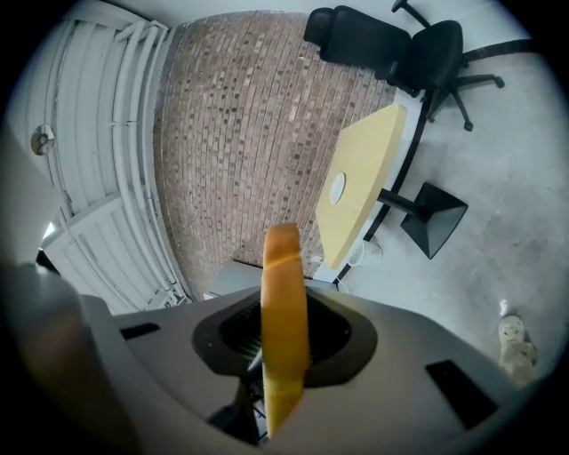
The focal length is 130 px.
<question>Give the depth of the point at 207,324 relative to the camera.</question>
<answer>The z-distance from the camera to the point at 207,324 is 0.051 m.</answer>
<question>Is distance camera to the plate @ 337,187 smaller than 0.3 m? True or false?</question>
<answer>False</answer>
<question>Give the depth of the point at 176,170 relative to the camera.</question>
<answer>The camera sees the point at 176,170 at a depth of 1.190 m.</answer>
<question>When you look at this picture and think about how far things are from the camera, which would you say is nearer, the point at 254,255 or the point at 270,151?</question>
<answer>Weighing the point at 254,255 against the point at 270,151 for camera distance, the nearer is the point at 270,151.</answer>
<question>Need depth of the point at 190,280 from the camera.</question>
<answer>By my estimate, the point at 190,280 is 2.348 m from the camera.</answer>
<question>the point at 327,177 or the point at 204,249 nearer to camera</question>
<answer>The point at 327,177 and the point at 204,249 differ in depth, and the closer of them is the point at 327,177.</answer>
